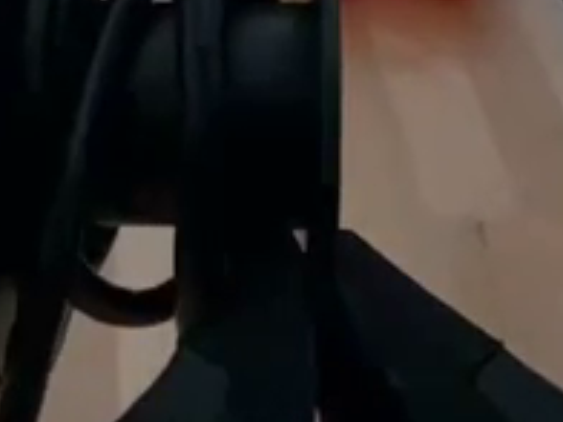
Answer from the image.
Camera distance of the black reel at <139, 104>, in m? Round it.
That's 0.11 meters.
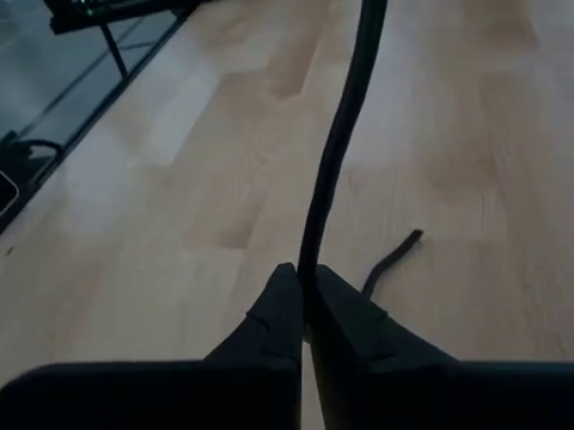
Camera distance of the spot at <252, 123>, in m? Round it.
That's 0.30 meters.
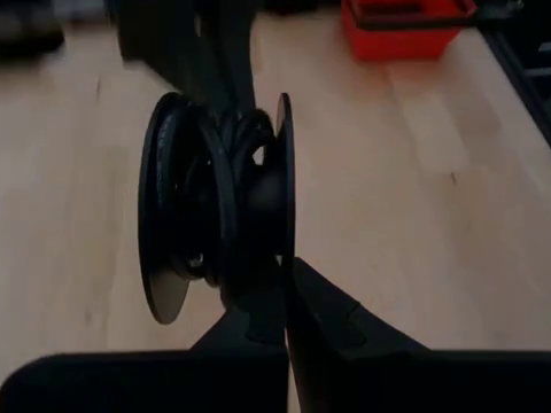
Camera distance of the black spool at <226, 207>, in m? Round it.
That's 0.09 meters.
